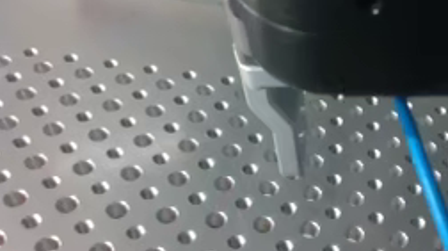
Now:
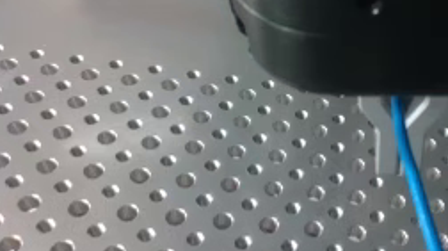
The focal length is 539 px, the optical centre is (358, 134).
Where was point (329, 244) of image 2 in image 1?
[326, 245]
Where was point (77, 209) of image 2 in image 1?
[65, 205]
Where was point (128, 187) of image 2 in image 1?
[119, 184]
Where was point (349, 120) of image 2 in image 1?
[347, 122]
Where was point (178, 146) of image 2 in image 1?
[171, 145]
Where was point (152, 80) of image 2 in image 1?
[146, 80]
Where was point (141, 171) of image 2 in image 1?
[132, 169]
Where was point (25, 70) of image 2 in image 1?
[18, 67]
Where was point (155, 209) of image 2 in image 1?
[146, 206]
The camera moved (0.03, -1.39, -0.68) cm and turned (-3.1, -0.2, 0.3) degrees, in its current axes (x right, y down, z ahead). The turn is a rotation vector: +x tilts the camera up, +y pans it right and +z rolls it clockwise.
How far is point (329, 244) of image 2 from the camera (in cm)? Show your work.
In image 1: (326, 245)
Lens distortion: small
With the camera's turn undone = (326, 245) rotated by (3.1, 0.2, -0.3) degrees = (329, 215)
Shift in y = 215 - 244 = -29 px
Pixels from centre = 215 - 134 = 81 px
Depth = (focal length × move down - pixels from centre × move ahead) / shift = (539 × (-1.39) - 81 × (-0.68)) / (-29) = (-749.21 - (-55.08)) / (-29) = -694.13 / (-29) = 23.9 cm
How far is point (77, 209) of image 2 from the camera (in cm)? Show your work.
In image 1: (65, 205)
Lens distortion: small
With the camera's turn undone = (65, 205) rotated by (3.1, 0.2, -0.3) degrees = (69, 177)
Shift in y = 177 - 209 = -32 px
Pixels from centre = 177 - 134 = 43 px
Depth = (focal length × move down - pixels from centre × move ahead) / shift = (539 × (-1.39) - 43 × (-0.68)) / (-32) = (-749.21 - (-29.24)) / (-32) = -719.97 / (-32) = 22.5 cm
